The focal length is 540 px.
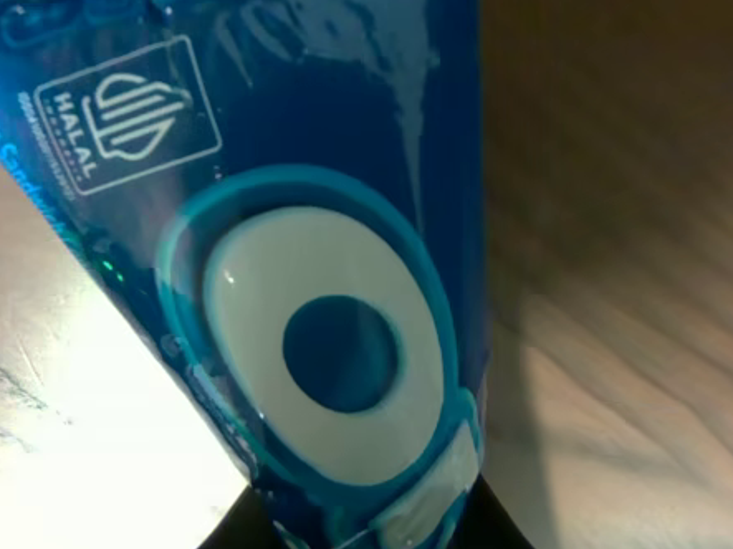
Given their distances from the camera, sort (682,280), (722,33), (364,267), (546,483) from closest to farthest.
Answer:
(364,267)
(722,33)
(682,280)
(546,483)

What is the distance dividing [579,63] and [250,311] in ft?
0.23

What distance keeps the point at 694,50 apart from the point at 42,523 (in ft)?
0.60

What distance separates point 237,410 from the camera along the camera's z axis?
61mm

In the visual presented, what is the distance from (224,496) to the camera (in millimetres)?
137

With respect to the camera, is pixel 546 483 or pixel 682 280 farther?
pixel 546 483

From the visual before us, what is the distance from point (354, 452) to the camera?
0.06 m

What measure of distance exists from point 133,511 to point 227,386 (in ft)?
0.34

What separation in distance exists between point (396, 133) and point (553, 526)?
12.5 centimetres

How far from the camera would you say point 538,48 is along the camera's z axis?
3.53 inches

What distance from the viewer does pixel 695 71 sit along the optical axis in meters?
0.09

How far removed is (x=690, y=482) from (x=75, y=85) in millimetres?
155

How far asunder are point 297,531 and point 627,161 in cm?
8.4

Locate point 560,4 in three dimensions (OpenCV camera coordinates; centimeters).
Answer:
(3.1, -4.4, 8.7)

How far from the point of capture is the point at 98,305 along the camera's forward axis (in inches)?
4.39

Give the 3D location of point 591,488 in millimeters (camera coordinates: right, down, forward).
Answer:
(57, 54, 136)

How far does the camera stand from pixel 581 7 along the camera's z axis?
0.285ft

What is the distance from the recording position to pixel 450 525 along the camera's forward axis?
66 millimetres

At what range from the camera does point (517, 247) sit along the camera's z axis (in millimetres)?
106

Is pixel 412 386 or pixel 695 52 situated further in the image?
pixel 695 52

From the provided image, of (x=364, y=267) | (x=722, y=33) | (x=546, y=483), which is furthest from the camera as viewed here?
(x=546, y=483)

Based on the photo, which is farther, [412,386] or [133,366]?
[133,366]

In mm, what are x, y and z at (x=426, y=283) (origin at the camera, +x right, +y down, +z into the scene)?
(7, 1, 64)
